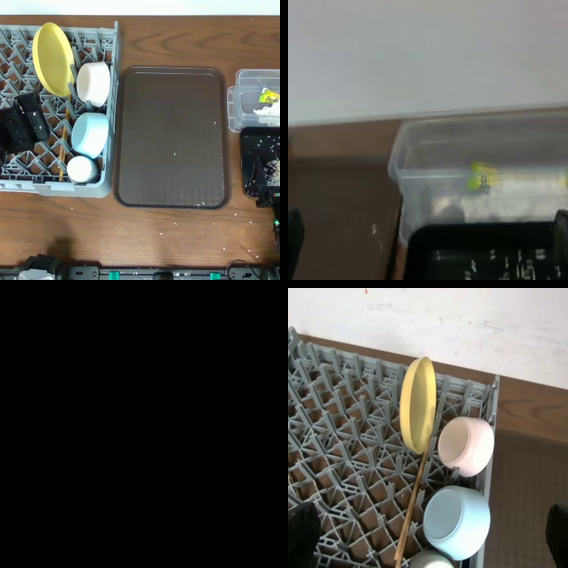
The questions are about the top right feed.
required lateral move for the black tray at (489, 249): Right
jaw tips to the black tray at (489, 249) forward along the approach axis: 12.9 cm
